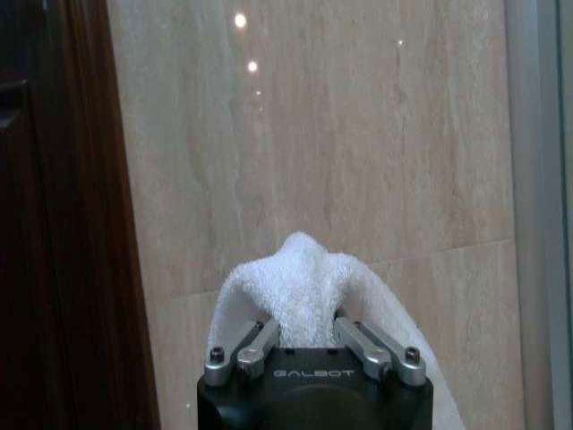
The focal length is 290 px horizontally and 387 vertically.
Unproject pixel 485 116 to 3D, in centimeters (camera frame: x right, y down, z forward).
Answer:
(25.1, -10.2, 36.8)

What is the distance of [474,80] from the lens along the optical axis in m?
0.366

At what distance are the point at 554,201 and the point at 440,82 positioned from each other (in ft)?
0.665

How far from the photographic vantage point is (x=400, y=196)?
0.373 metres

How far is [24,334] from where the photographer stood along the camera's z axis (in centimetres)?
44.5

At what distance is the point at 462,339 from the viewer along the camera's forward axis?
38.3cm

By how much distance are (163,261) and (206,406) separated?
28.4cm

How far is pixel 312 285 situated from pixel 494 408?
0.369 metres

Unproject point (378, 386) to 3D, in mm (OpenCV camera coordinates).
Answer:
(37, 52, 121)

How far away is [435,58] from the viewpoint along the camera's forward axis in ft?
1.196

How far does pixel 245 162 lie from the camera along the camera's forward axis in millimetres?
366

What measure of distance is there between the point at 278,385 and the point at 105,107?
35.0 cm

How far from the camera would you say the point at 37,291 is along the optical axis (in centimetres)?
43.9

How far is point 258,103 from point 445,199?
257 mm

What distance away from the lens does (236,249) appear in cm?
37.1

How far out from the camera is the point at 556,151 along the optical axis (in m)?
0.379

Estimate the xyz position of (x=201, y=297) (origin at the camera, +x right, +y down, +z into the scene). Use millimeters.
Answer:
(-113, 73, 373)

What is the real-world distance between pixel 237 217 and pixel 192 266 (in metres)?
0.075
